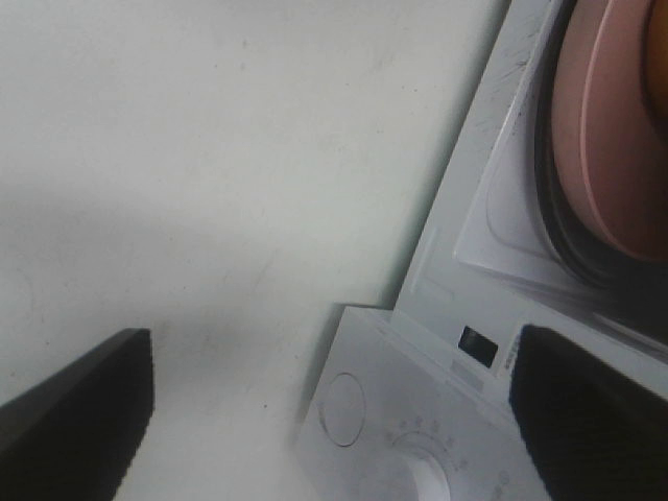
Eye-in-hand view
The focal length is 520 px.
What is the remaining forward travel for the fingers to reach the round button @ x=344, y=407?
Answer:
About 11.7 centimeters.
